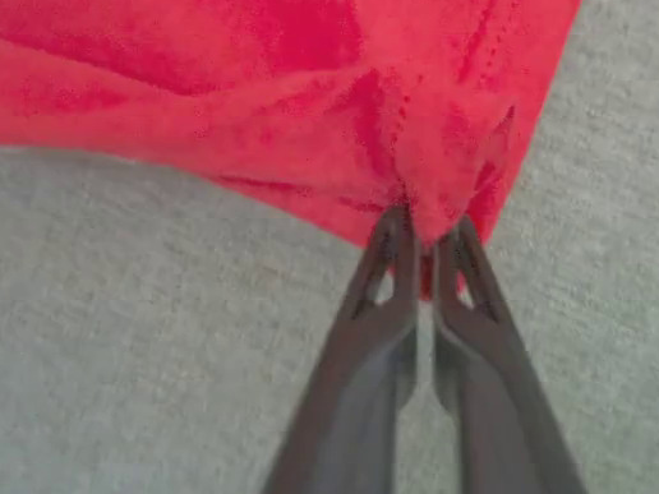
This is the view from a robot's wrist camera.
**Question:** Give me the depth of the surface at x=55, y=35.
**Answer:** 13.1 cm

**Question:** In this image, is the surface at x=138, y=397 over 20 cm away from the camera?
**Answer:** no

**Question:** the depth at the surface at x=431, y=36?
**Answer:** 11.6 cm

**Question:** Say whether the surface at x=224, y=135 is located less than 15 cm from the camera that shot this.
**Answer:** yes

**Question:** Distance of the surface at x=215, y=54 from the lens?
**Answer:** 12.5 cm

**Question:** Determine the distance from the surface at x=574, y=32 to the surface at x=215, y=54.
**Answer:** 7.2 cm

